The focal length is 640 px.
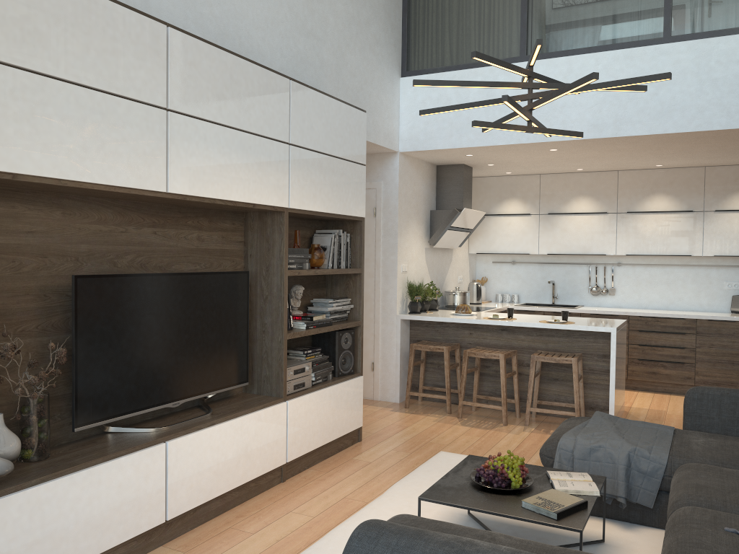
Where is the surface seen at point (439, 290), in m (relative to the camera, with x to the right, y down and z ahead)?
(0.77, 0.15, 7.10)

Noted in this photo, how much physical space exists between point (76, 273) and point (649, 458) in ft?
9.80

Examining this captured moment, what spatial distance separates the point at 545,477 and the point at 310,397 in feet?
5.41

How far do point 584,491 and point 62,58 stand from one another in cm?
286

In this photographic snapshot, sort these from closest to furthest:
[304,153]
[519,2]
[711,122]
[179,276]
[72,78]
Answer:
[72,78] < [179,276] < [304,153] < [711,122] < [519,2]

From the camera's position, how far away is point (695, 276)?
7.09 meters

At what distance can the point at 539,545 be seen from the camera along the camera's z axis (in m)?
2.21

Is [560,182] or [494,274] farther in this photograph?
[494,274]

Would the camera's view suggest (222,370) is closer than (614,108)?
Yes

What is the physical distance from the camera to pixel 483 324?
5.97 metres

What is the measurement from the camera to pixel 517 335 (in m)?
5.82

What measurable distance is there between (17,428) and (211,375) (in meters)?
1.08

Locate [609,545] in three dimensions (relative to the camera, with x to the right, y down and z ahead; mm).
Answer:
(1168, 1309, 3116)

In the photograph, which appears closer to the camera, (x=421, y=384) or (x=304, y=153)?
(x=304, y=153)

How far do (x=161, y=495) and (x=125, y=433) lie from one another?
34 cm

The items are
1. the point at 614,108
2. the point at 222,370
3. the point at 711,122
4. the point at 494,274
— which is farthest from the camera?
the point at 494,274

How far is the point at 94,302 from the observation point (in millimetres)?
2904

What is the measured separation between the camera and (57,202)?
113 inches

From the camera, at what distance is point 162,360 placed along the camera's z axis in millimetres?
3282

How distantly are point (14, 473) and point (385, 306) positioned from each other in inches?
158

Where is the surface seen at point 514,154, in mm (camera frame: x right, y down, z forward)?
(1396, -1174, 6145)

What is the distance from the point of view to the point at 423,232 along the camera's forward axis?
21.9 feet

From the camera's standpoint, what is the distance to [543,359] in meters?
5.31
